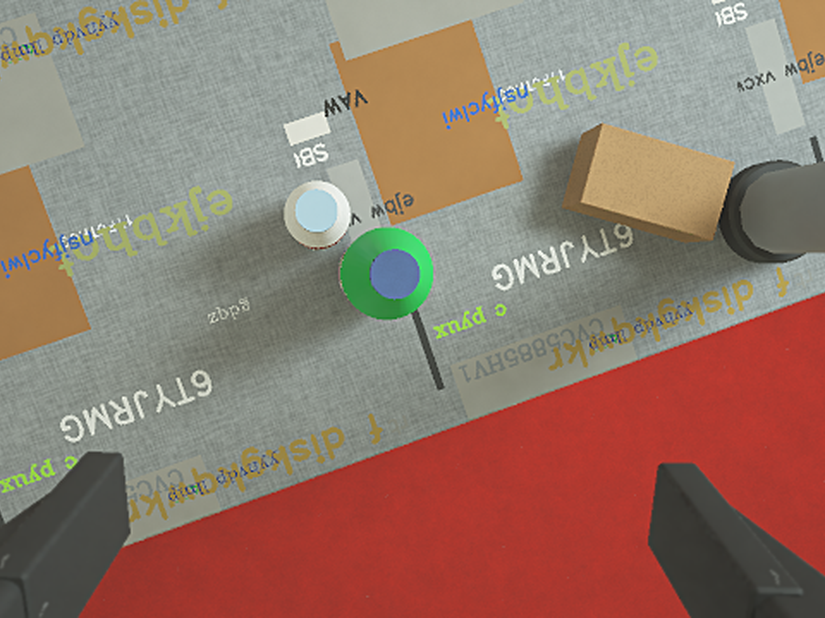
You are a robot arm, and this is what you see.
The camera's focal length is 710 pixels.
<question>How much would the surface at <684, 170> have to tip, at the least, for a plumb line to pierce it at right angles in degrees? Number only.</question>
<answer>0</answer>
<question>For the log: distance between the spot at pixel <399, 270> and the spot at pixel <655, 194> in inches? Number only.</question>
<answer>10.6</answer>
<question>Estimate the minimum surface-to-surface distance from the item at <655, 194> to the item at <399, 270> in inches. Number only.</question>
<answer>5.6</answer>
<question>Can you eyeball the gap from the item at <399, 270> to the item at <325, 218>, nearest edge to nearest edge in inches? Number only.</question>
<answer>0.4</answer>
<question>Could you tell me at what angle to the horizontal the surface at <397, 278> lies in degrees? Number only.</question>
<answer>0</answer>
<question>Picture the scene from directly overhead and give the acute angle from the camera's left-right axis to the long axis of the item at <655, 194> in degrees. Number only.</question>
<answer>15</answer>
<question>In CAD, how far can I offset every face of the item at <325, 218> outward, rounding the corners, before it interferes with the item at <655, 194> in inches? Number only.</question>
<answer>7.3</answer>
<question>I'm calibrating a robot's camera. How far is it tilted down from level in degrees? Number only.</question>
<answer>82</answer>
